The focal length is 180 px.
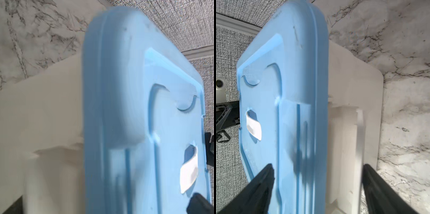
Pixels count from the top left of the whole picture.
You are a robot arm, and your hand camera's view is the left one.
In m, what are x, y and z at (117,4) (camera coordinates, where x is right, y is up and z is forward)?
(0.030, 0.255, 0.468)

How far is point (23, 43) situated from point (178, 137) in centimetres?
21.5

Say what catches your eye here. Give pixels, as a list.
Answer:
- white side latch [50,187]

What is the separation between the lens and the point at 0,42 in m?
0.210

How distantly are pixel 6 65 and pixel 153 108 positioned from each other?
19.0 centimetres

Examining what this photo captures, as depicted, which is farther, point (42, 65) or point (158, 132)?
point (42, 65)

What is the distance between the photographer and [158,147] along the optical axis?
0.382 feet

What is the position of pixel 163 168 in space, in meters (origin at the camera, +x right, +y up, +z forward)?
(0.039, -0.039, 0.122)

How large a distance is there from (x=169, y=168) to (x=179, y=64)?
0.084 metres

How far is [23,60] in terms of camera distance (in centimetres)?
23.4

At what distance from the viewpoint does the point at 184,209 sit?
162 millimetres

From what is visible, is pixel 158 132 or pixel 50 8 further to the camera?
pixel 50 8

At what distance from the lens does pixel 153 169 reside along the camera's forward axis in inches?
4.29

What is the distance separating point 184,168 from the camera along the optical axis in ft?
0.552

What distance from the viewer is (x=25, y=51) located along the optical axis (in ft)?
0.776

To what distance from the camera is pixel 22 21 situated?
234 millimetres

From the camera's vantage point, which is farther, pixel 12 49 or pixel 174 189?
pixel 12 49
